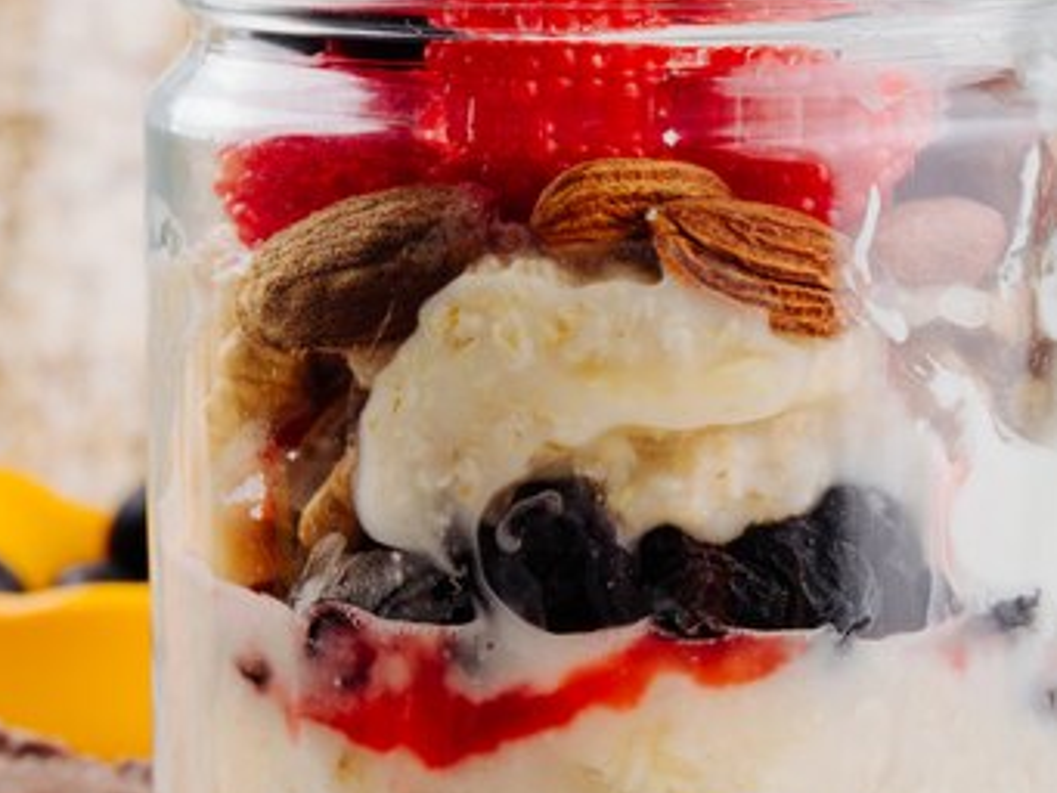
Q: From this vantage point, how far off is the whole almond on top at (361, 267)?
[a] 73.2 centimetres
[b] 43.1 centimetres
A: b
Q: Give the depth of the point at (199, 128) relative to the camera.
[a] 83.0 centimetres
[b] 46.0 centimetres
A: b
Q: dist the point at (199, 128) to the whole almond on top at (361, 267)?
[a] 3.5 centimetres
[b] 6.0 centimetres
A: a
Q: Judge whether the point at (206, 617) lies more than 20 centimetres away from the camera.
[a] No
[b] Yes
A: b
